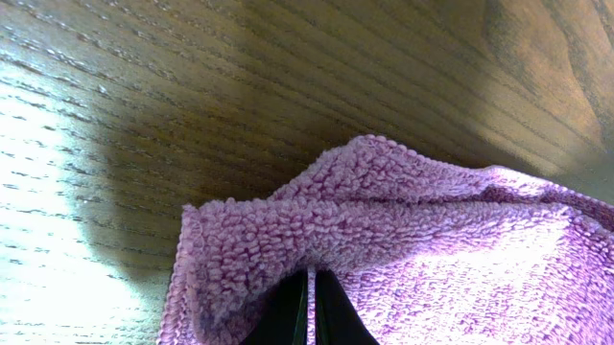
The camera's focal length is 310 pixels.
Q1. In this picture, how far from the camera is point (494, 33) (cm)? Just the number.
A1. 9.3

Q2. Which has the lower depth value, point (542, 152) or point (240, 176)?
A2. point (240, 176)

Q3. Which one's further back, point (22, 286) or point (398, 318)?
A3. point (398, 318)

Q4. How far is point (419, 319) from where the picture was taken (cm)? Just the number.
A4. 11.9

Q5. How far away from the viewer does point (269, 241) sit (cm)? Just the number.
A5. 7.6

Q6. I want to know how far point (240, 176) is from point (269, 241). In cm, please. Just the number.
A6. 1.8

